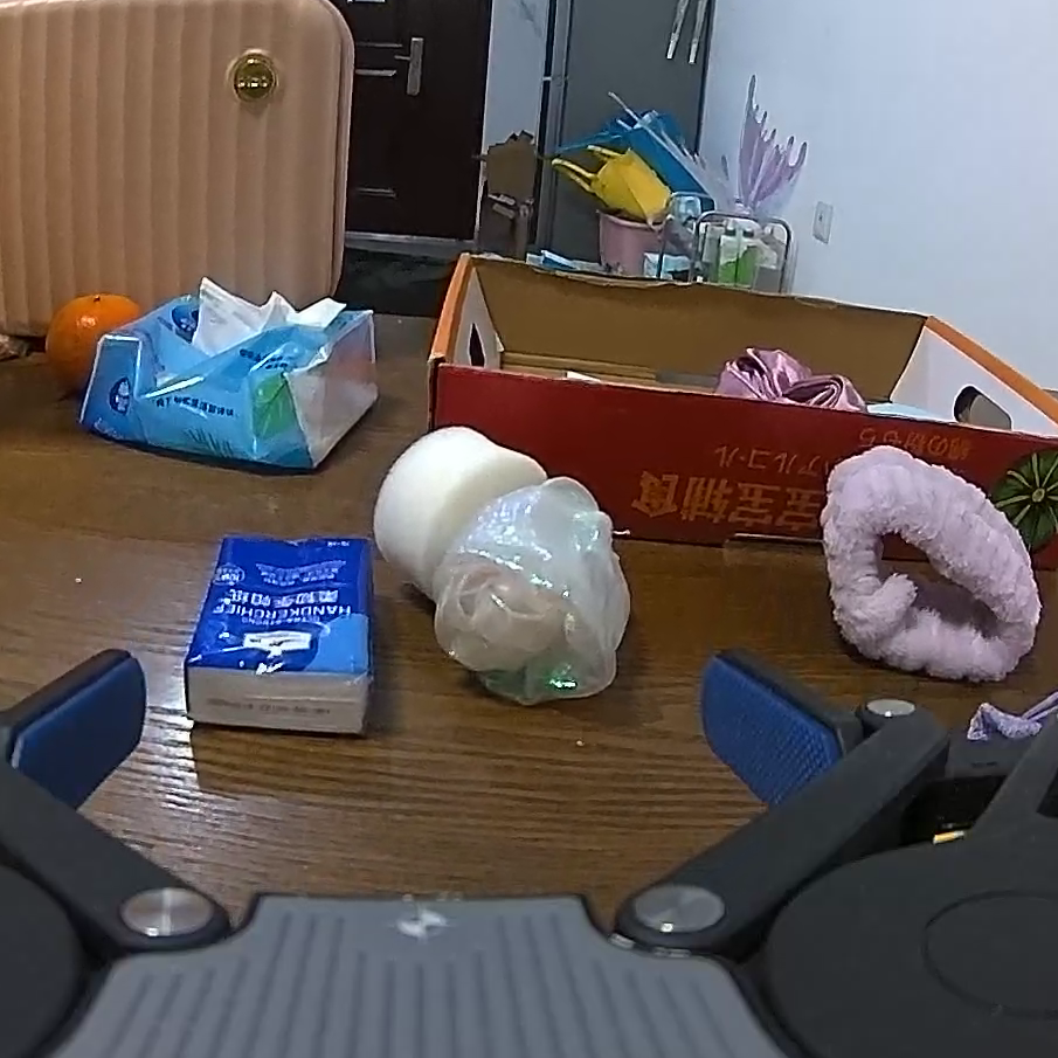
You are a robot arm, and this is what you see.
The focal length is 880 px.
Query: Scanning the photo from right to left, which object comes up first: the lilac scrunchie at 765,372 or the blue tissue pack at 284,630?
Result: The lilac scrunchie
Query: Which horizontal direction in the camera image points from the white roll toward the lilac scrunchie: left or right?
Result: Right
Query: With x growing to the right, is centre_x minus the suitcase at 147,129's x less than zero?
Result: No
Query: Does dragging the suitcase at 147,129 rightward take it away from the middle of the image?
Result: No
